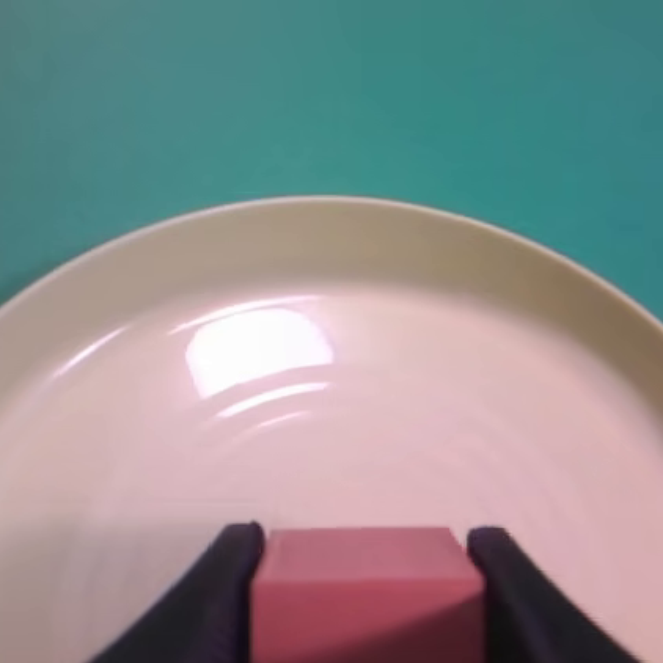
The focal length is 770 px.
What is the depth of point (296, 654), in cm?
9.3
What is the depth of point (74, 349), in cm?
17.4
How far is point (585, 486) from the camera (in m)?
0.178
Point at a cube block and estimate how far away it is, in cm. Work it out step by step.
Location: (366, 630)
Edges: (250, 641), (483, 641)
Size in the image = 483 - 250 = 233 px
True size: about 2.8 cm
Depth = focal length * true size / size in the image = 770 * 2.8 / 233 = 9.3 cm
